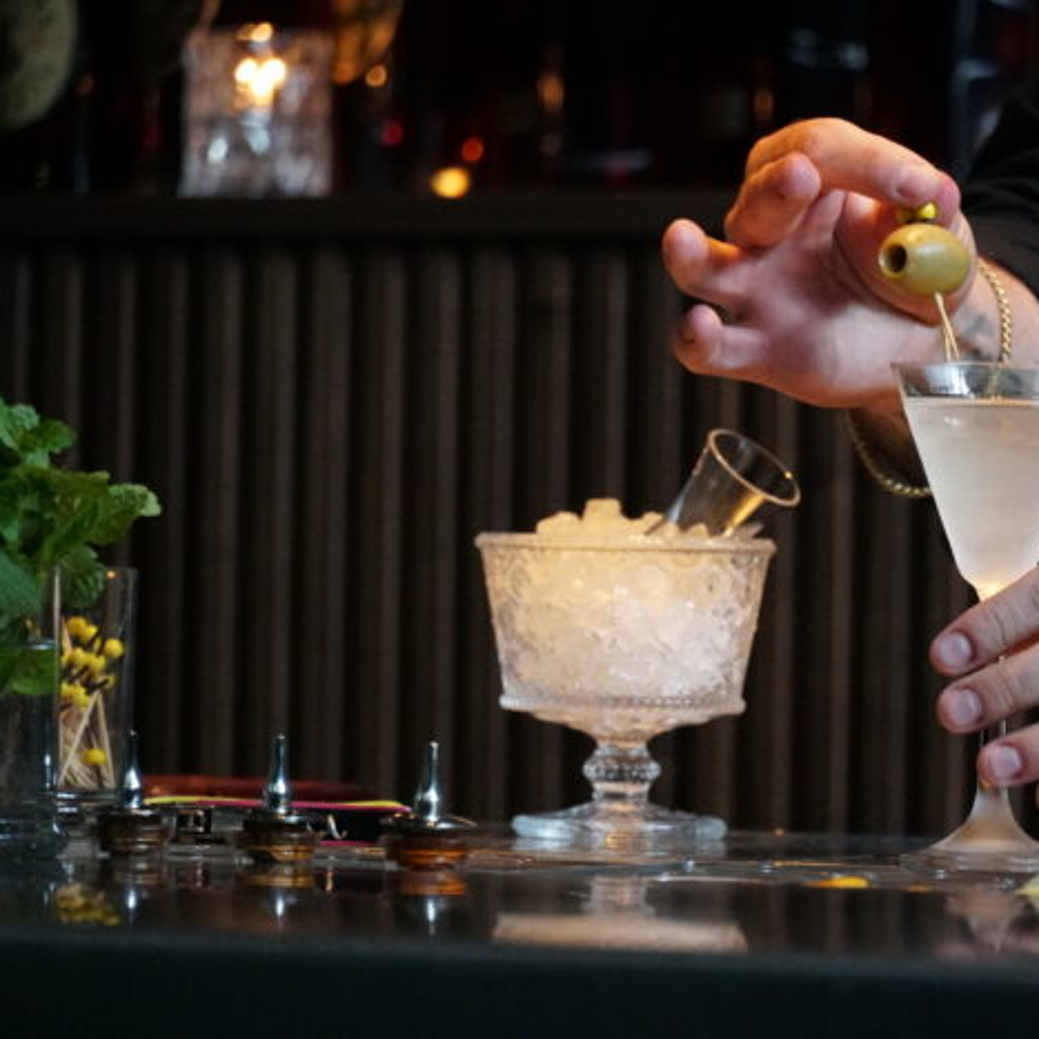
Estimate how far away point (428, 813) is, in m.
2.79
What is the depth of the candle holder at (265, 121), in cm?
432.0
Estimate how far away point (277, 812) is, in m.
2.94
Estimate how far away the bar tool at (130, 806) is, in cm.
286.5
